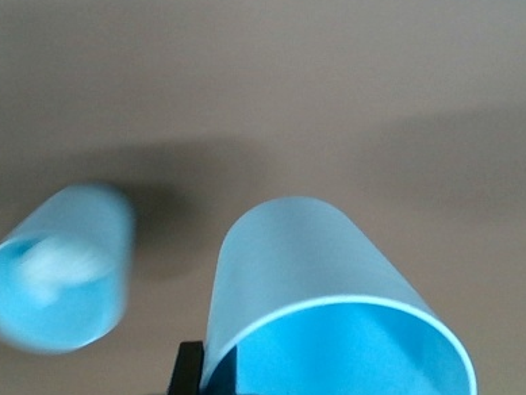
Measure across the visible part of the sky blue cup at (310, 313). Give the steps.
Physical size ≈ 7.8 cm
Edges: (214, 286), (470, 360)
Apparent size = sqrt((470 - 214)^2 + (360 - 286)^2) = 266 px
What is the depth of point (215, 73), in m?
0.31
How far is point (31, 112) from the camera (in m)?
0.33
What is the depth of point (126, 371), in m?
0.42
